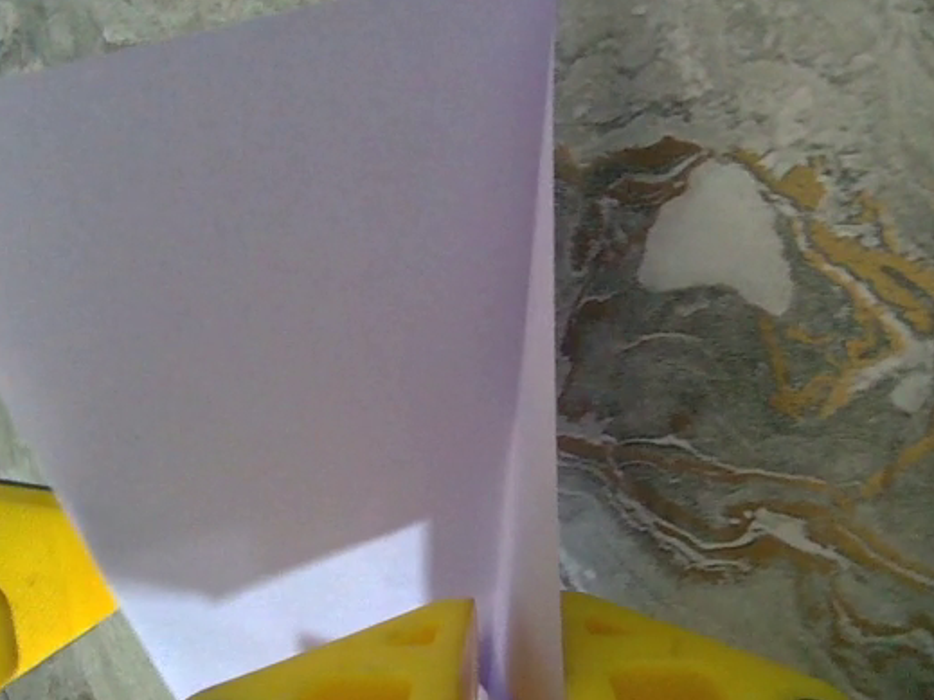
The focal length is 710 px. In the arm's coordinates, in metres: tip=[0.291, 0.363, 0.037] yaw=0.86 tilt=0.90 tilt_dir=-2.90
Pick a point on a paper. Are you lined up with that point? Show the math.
Paper: at (240, 261)
Going straight down, the gripper lands at: (591, 599)
Gap right in the picture ≈ -0.057 m
Gap up in the picture ≈ 0.056 m
Picture right, in the arm's axes = (cos(yaw), sin(yaw)) = (cos(0.86), sin(0.86)) = (0.652, 0.758)
Picture up, in the arm's axes = (-sin(yaw), cos(yaw)) = (-0.758, 0.652)
Move = gap right × picture right + gap up × picture up = -0.057 × (0.652, 0.758) + 0.056 × (-0.758, 0.652) = (-0.080, -0.007) m
Goal = tip + move = (0.291, 0.363) + (-0.080, -0.007) = (0.211, 0.356) m
Distance to move = √((-0.080)² + (-0.007)²) = 0.080 m
Lined up (within 0.02 m)? 0.080 ≥ 0.02, so no
